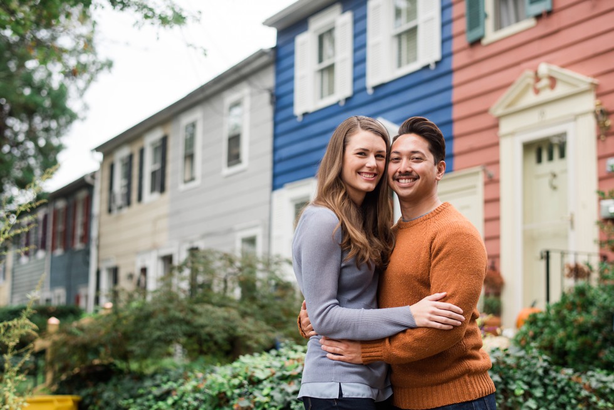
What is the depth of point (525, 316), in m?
7.62
